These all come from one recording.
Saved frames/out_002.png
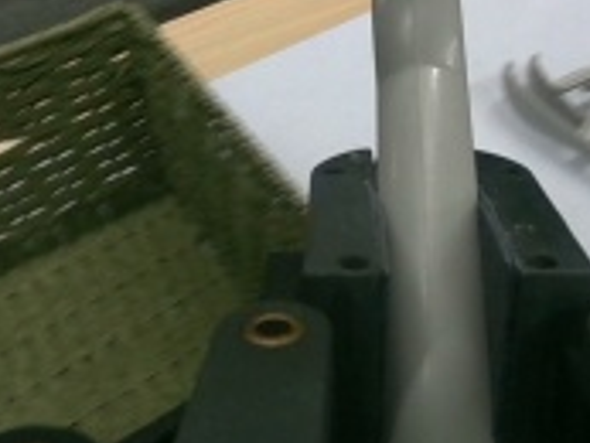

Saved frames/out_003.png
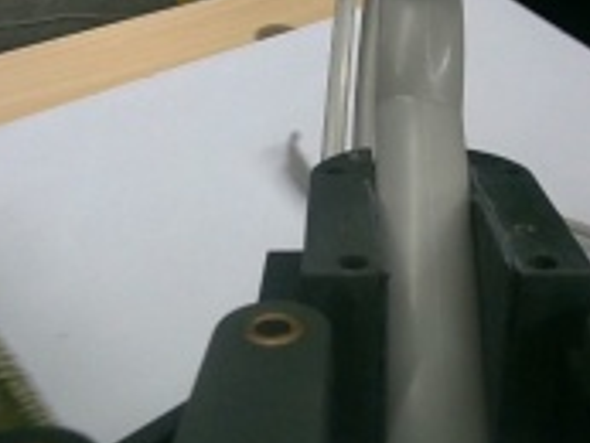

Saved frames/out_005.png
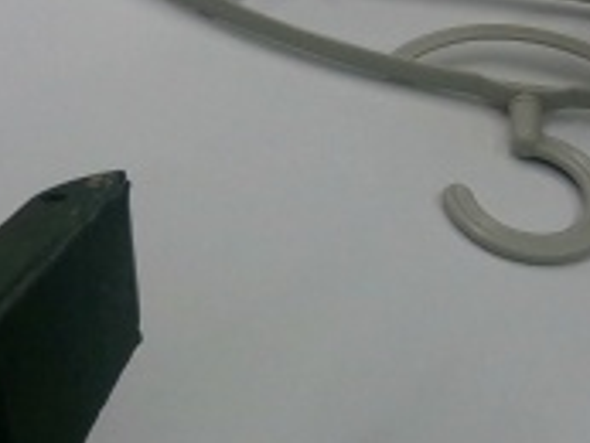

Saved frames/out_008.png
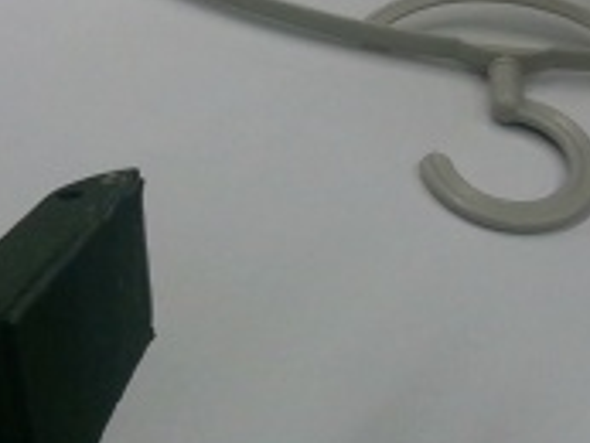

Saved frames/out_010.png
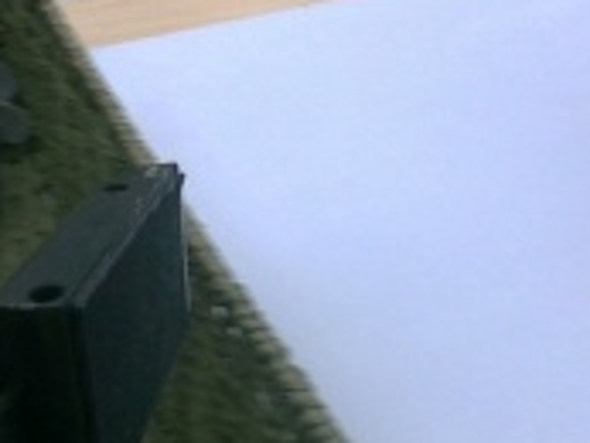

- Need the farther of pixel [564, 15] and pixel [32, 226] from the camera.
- pixel [564, 15]
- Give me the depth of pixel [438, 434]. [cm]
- 29.7 cm
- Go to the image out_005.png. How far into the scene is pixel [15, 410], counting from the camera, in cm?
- 7.1 cm
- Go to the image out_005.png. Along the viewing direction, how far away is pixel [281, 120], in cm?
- 30.4 cm
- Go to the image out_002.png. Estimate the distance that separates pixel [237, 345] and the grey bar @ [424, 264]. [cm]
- 3.1 cm
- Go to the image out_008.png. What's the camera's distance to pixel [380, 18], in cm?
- 31.2 cm
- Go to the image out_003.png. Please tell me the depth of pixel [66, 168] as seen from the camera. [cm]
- 47.3 cm
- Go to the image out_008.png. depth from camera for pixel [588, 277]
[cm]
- 22.9 cm
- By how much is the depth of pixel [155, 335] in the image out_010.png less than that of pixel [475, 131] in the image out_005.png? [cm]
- 21.1 cm
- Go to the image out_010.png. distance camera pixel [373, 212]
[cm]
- 38.0 cm
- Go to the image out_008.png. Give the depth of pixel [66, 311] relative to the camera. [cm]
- 7.8 cm
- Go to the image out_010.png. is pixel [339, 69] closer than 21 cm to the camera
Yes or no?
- no
